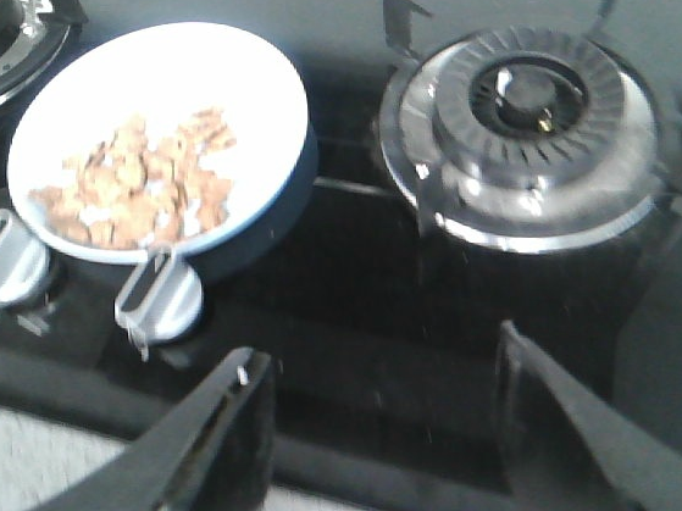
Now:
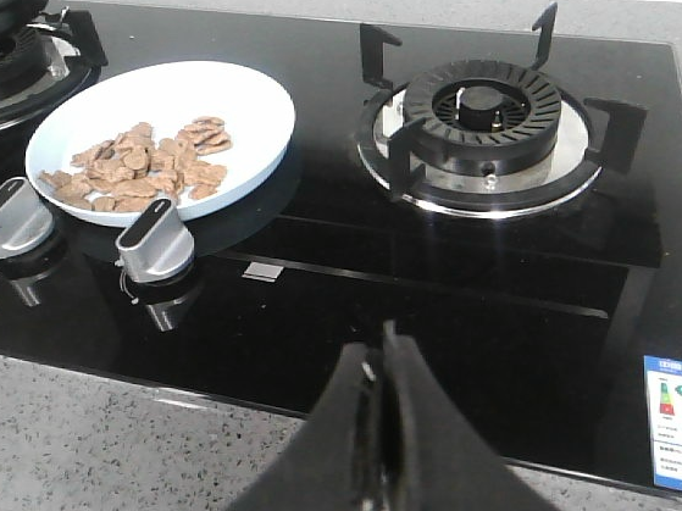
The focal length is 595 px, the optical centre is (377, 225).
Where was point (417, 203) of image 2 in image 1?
[450, 227]
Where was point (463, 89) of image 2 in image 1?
[507, 74]
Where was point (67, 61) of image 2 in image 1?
[42, 19]
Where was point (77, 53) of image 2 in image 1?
[51, 9]
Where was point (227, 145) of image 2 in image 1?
[231, 144]
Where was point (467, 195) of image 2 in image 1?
[507, 224]
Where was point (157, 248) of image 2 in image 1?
[162, 305]
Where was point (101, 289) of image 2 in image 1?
[108, 338]
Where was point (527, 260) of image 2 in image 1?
[576, 309]
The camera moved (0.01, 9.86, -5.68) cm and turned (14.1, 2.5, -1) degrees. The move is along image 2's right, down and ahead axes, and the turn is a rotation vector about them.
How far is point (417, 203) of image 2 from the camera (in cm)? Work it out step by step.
Same point in image 1: (450, 227)
Lens distortion: small
Without the rotation = (450, 227) rotated by (-14.1, -2.5, 1) degrees = (424, 377)
Parallax in y = 377 − 203 = 174 px
Pixels from centre = 377 − 225 = 152 px
Depth = (focal length × move down − pixels from centre × move ahead) ÷ parallax = (595 × 9.86 − 152 × (-5.68)) ÷ 174 = (5866.7 − (-863.36)) ÷ 174 = 6730.06 ÷ 174 = 38.7 cm
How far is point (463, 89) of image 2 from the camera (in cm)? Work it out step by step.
Same point in image 1: (507, 74)
Lens distortion: small
Without the rotation = (507, 74) rotated by (-14.1, -2.5, 1) degrees = (478, 226)
Parallax in y = 226 − 89 = 137 px
Pixels from centre = 226 − 225 = 1 px
Depth = (focal length × move down − pixels from centre × move ahead) ÷ parallax = (595 × 9.86 − 1 × (-5.68)) ÷ 137 = (5866.7 − (-5.68)) ÷ 137 = 5872.38 ÷ 137 = 42.9 cm
